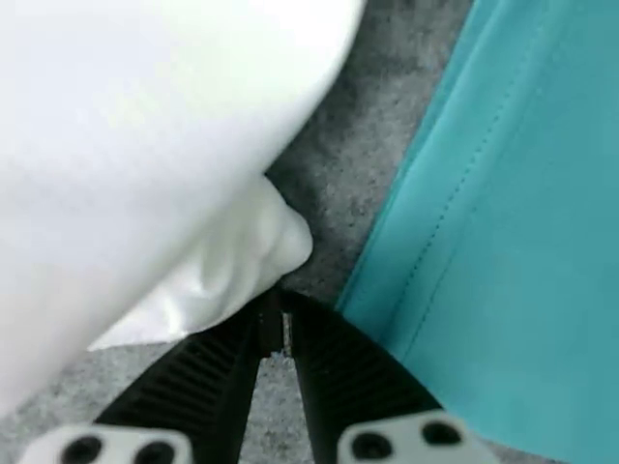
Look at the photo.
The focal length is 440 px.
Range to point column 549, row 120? 10.9 centimetres.
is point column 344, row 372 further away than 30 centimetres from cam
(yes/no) No.
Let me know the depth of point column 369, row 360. 11.8 centimetres.
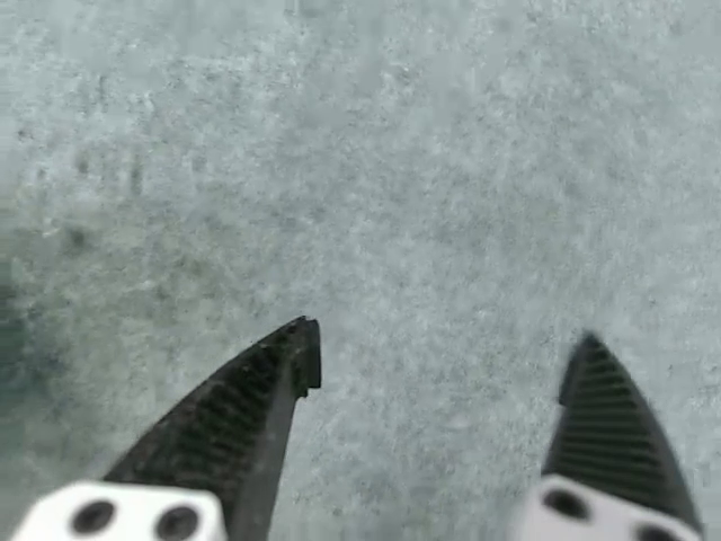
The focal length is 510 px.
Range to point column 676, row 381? 32.1 centimetres.
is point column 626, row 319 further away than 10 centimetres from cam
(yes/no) Yes.
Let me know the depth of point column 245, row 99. 25.3 centimetres.
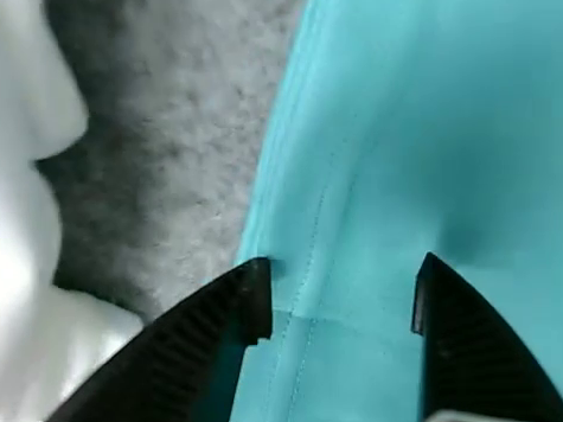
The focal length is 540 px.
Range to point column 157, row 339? 10.1 centimetres.
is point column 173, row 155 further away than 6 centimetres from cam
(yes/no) Yes.
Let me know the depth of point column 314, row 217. 12.8 centimetres.
